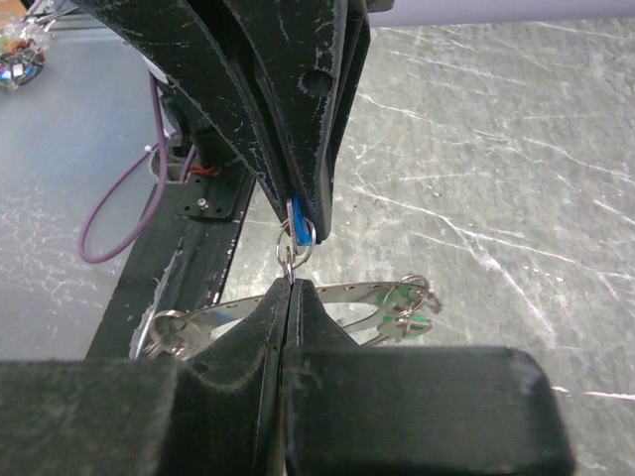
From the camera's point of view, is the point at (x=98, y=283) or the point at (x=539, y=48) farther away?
the point at (x=539, y=48)
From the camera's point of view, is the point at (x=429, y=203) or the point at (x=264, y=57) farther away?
the point at (x=429, y=203)
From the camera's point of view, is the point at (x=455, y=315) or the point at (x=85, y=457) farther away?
the point at (x=455, y=315)
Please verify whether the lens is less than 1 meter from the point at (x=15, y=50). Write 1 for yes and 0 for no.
1
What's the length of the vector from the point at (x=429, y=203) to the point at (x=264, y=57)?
0.393 meters
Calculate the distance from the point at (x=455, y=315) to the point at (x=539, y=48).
0.402 meters
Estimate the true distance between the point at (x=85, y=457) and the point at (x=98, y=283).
0.493 meters
